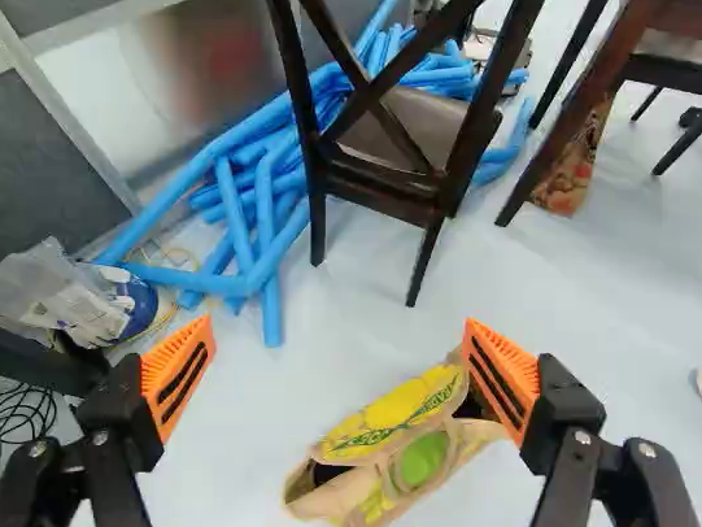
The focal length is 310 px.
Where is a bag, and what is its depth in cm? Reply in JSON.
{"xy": [395, 449], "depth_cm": 54.7}
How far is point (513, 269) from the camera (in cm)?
109.4
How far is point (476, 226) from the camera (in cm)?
120.3
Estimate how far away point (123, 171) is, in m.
0.956
